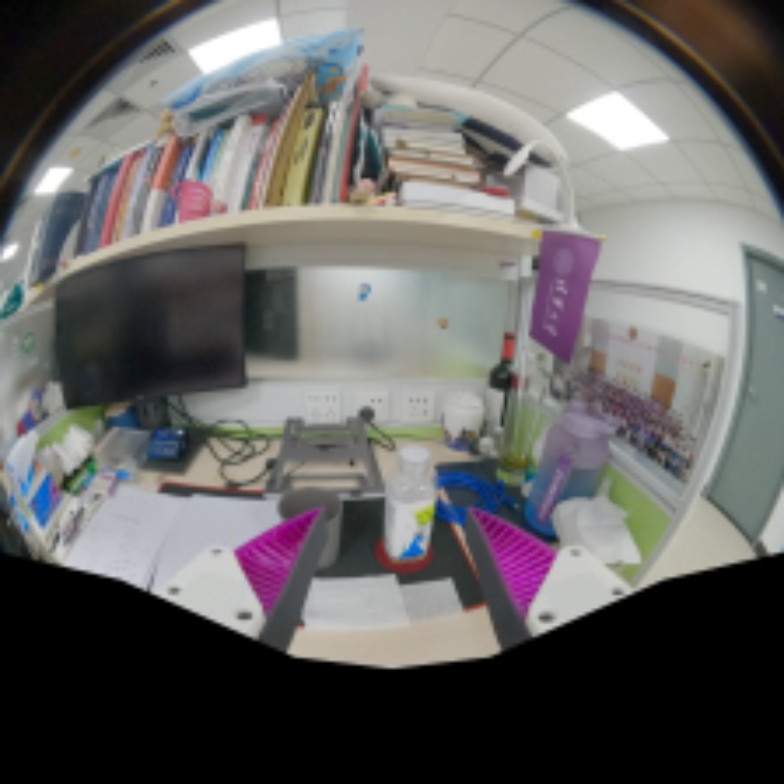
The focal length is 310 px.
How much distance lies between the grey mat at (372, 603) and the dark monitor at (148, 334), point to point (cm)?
Approximately 66.2 centimeters.
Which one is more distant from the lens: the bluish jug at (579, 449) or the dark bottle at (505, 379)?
The dark bottle.
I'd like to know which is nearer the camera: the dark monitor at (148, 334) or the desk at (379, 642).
The desk.
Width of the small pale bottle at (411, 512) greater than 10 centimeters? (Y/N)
N.
